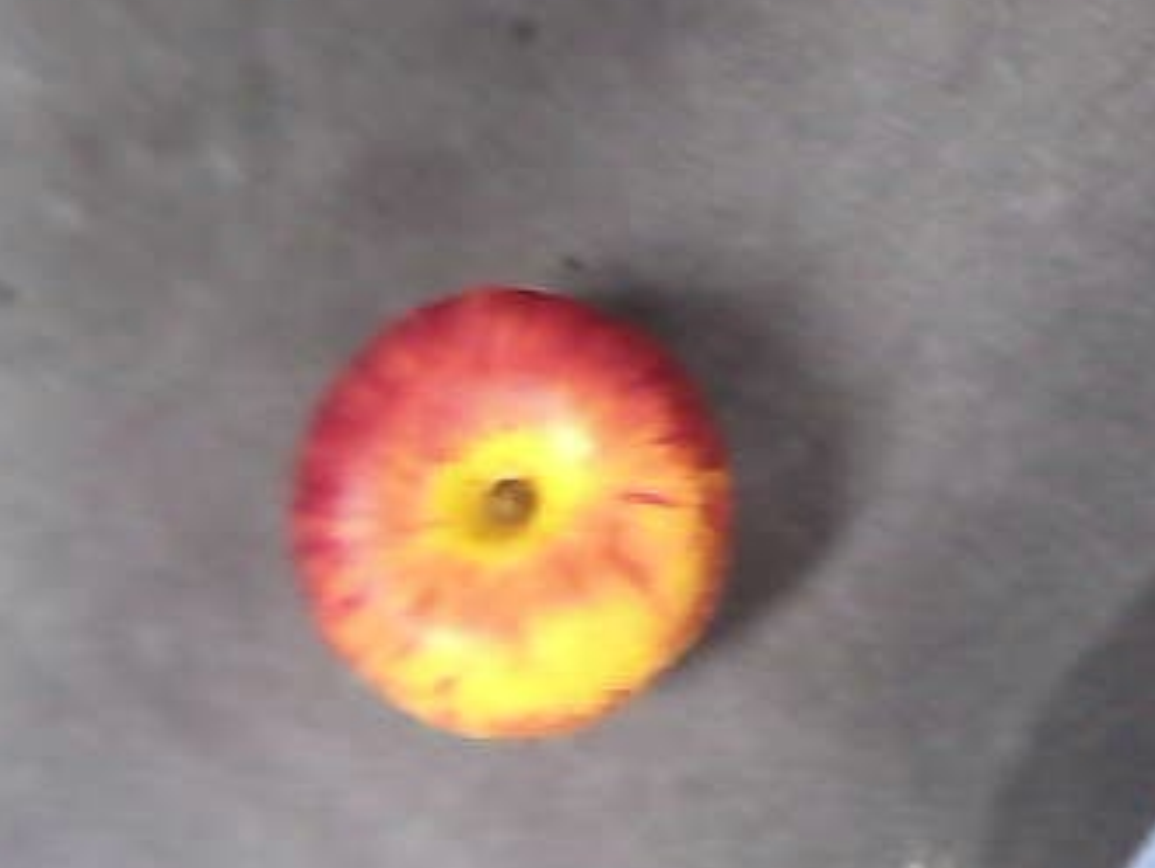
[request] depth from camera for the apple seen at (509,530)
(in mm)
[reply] About 240mm
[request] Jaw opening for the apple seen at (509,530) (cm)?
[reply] About 6.8cm
